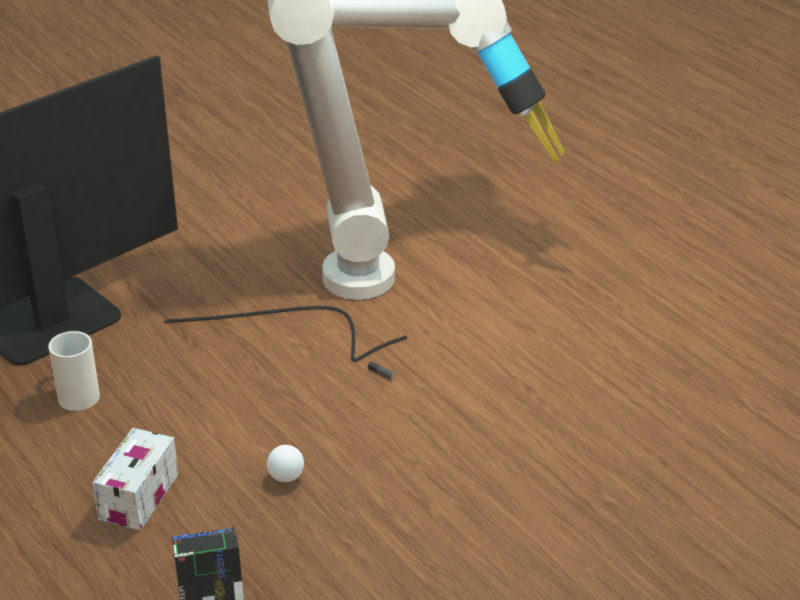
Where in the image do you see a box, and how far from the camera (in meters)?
[135,478], 2.187 meters

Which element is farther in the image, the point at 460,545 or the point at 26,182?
the point at 26,182

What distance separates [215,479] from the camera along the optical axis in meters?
2.30

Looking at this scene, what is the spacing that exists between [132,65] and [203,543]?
918 mm

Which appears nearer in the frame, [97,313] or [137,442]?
[137,442]

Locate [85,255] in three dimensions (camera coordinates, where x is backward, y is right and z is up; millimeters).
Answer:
(-2615, -553, 78)

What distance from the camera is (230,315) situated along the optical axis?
8.640ft

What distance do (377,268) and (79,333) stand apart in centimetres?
56.7

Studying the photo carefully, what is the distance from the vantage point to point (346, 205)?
101.96 inches

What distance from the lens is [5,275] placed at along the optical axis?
8.249ft

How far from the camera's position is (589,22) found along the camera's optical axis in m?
3.61

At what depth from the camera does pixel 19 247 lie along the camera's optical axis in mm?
2508

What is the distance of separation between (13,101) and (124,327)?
2.985 feet

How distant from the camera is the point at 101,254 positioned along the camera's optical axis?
263.9cm

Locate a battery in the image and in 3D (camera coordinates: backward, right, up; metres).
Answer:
[381, 370], at (-2.496, -0.031, -0.118)

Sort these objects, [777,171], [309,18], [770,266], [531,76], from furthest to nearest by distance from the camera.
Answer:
[777,171] → [770,266] → [531,76] → [309,18]

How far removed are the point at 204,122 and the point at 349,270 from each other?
0.71m

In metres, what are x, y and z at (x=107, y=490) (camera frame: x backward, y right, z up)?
(-2.180, -0.429, -0.279)

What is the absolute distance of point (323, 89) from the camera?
2.45 m
